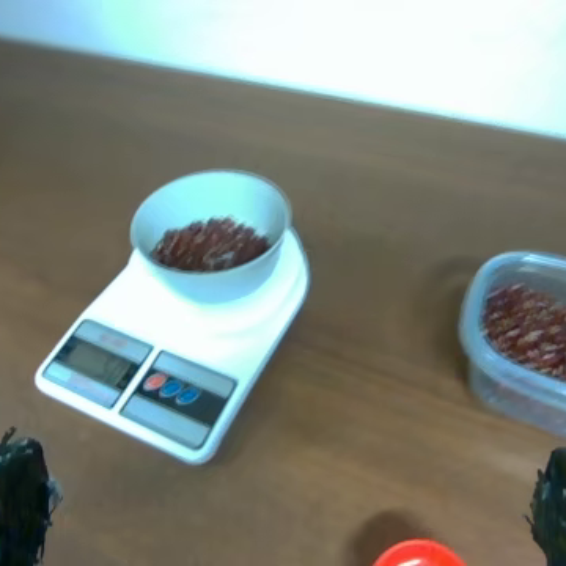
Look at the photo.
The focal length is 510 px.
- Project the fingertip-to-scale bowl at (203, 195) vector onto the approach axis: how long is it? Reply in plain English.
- In the gripper's forward direction, the gap from the tips to the scale bowl measures 35.5 centimeters.
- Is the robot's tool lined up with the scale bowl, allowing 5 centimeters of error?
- nope
